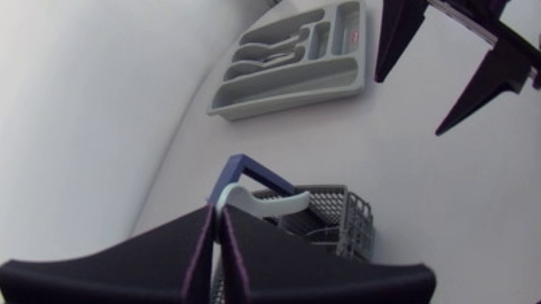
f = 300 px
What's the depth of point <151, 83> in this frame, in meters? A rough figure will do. Somewhere near 0.80 meters.
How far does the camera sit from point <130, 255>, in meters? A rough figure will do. Approximately 0.05 meters.
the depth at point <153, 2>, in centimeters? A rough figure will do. Roughly 81 centimeters.
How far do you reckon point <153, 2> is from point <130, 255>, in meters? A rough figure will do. Around 0.96 meters, point to point.
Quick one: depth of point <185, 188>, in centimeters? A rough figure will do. I'd say 67 centimeters.
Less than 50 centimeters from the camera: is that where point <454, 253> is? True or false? true
